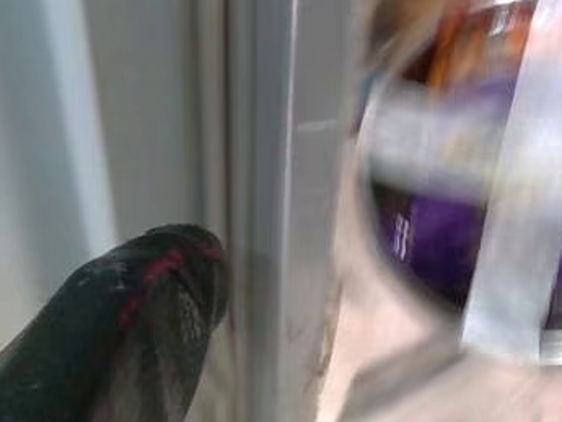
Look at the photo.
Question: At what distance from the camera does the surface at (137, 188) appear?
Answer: 4 inches

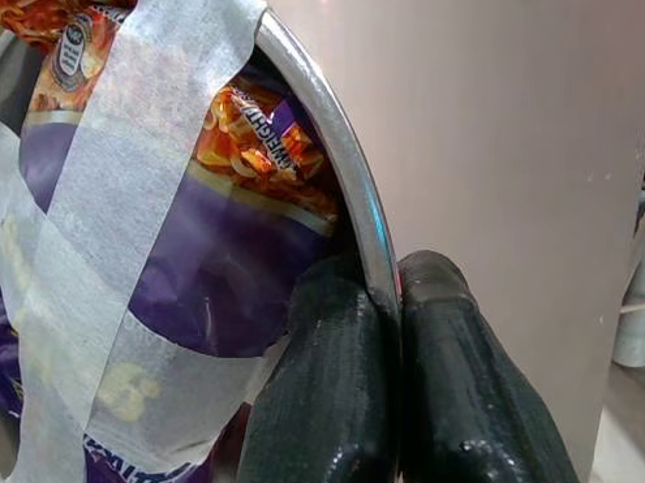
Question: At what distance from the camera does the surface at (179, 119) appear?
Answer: 4 inches

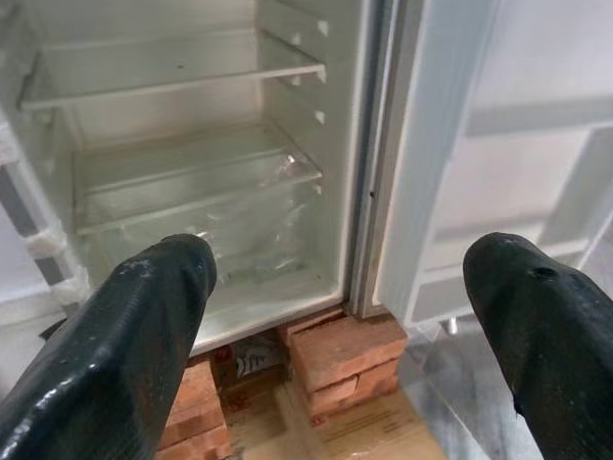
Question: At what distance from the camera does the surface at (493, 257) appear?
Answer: 3 inches

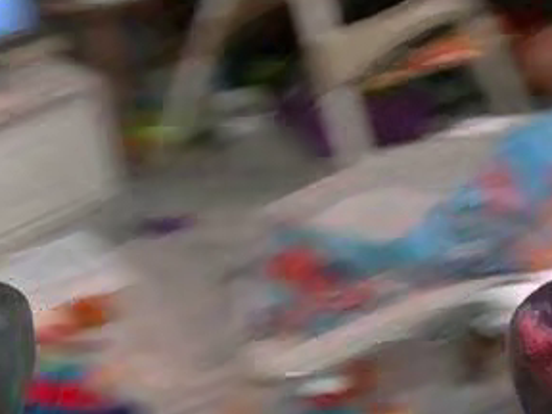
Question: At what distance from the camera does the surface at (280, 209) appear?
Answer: 44 inches

